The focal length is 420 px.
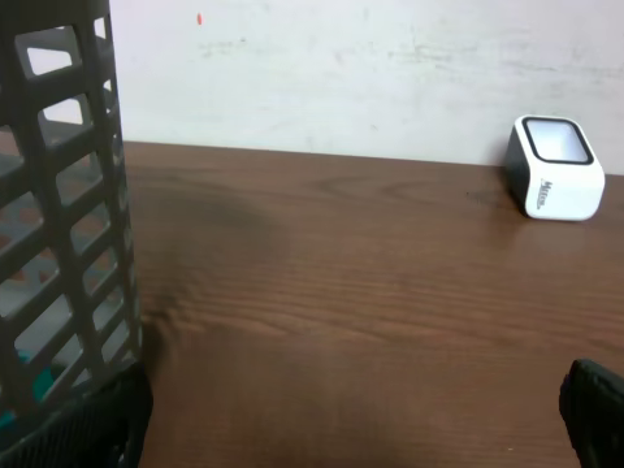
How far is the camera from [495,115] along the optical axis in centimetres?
53.6

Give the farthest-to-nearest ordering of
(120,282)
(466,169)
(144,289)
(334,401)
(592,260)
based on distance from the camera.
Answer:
1. (466,169)
2. (592,260)
3. (144,289)
4. (334,401)
5. (120,282)

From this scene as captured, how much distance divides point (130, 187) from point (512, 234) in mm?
422

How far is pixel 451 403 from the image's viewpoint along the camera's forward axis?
0.866ft

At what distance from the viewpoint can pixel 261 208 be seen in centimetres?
46.0

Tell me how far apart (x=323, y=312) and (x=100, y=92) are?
21.5 centimetres

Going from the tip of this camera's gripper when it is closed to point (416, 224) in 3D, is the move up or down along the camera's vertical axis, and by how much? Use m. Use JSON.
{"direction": "up", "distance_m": 0.044}

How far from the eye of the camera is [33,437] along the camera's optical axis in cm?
6.8

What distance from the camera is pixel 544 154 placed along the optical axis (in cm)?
44.4

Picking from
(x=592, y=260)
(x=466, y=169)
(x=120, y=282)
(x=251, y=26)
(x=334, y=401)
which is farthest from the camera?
(x=466, y=169)

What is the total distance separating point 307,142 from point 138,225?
0.808 feet

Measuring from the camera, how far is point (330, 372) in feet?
0.934

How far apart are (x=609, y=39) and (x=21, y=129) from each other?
23.67 inches

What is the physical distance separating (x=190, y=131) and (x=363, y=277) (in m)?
0.340

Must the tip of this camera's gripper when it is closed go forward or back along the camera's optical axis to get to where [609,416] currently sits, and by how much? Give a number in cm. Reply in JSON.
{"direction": "back", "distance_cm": 2.4}

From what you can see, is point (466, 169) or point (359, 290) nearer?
point (359, 290)

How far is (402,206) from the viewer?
0.470m

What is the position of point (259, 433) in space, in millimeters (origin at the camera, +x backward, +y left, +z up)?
(-249, 30, -116)

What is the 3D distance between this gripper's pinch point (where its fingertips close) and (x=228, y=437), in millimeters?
182

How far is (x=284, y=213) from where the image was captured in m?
0.451

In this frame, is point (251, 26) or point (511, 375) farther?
point (251, 26)

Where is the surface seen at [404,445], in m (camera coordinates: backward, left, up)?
(-0.241, -0.055, -0.124)

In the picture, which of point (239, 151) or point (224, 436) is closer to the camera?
point (224, 436)

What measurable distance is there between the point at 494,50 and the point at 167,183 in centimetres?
42.1

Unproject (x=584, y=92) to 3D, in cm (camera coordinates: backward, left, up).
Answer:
(-51.3, -35.5, 18.4)

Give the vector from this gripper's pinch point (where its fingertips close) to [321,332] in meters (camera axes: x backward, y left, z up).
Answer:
(-0.220, 0.001, -0.039)

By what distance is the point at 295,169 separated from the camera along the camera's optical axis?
1.772ft
